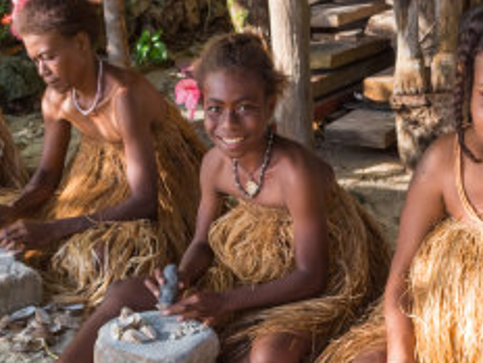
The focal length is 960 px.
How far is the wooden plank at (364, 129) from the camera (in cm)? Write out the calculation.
Endpoints: (324, 127), (395, 133)
True span ≈ 34.3 cm
Span in pixels = √((395 - 324)² + (133 - 127)²) = 71 px
Distance = focal length × true span / span in pixels = 960 × 34.3 / 71 = 463.8 cm
